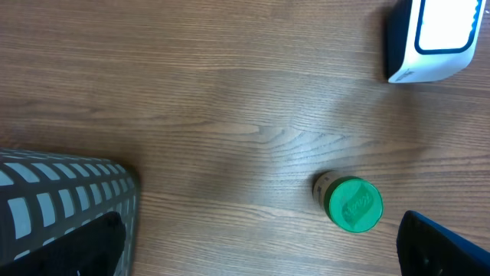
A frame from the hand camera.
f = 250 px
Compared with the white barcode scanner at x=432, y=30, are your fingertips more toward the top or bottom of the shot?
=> bottom
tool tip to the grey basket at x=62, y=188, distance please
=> 18.2 cm
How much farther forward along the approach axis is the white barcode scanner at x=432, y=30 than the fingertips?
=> 26.8 cm
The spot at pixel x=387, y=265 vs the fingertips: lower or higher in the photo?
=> lower
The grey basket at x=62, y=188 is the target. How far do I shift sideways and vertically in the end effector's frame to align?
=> 14.9 cm to the left; 5.3 cm down
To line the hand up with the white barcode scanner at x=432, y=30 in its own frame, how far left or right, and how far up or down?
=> 23.6 cm to the right; 5.8 cm up
